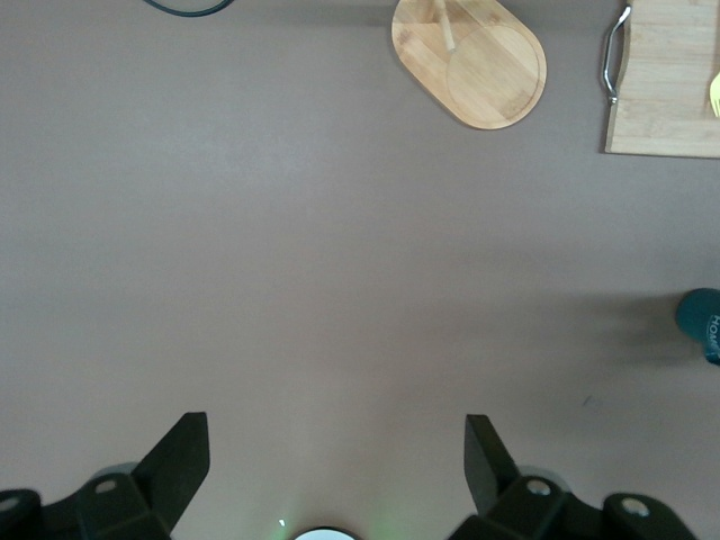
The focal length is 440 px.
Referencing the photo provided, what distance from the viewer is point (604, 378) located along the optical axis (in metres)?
0.638

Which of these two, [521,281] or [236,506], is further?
[236,506]

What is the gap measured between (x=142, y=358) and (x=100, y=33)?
0.460 m

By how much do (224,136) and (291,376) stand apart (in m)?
0.358

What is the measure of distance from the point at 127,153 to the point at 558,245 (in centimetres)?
61.7

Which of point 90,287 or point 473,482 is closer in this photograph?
point 473,482

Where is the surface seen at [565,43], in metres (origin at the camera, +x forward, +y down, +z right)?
(0.559, -0.300, 0.261)

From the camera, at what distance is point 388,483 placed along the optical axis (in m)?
0.683

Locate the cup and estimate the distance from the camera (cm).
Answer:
(702,325), 56.2 cm

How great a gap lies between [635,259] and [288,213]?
48.9 cm

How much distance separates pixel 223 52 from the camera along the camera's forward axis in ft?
1.898

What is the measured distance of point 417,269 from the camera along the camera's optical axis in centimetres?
62.1

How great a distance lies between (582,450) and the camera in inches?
25.95

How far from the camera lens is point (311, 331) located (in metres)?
0.644

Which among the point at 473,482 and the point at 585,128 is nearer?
the point at 473,482

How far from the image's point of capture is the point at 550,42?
0.560 m

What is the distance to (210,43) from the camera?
1.893 ft

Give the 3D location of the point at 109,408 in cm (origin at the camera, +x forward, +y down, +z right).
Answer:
(68.1, 21.1, -40.0)
